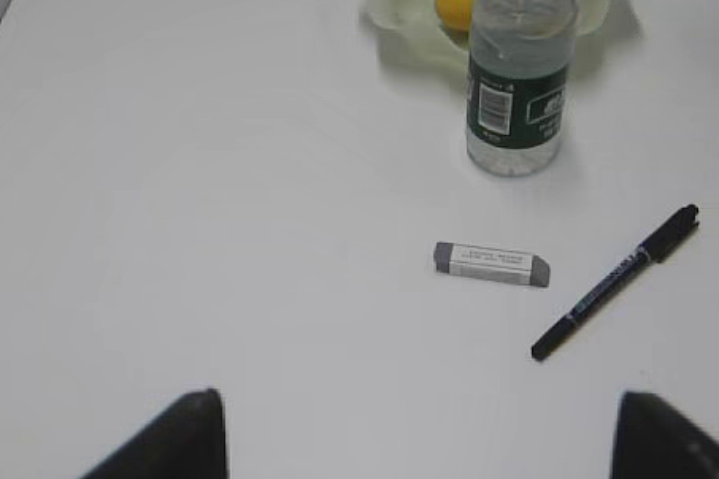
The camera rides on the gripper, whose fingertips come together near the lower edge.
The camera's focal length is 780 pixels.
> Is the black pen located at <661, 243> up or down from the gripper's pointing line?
down
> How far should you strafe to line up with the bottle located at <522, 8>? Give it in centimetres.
right: 6.0cm
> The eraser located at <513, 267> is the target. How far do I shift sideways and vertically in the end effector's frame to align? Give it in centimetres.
right: 5.9cm, then down: 9.4cm
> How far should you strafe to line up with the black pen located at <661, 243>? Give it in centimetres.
right: 14.2cm
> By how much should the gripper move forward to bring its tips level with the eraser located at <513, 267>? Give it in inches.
11.8in
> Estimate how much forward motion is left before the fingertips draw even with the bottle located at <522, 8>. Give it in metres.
0.324m
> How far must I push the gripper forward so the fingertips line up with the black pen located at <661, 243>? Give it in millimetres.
311mm
